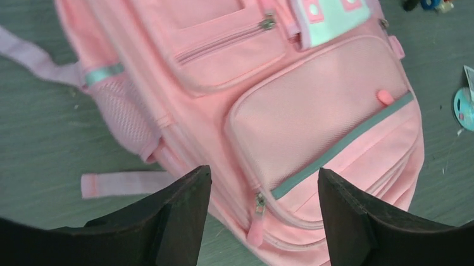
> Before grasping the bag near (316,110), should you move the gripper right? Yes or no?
yes
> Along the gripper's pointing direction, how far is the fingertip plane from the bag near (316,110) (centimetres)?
~10.5 cm
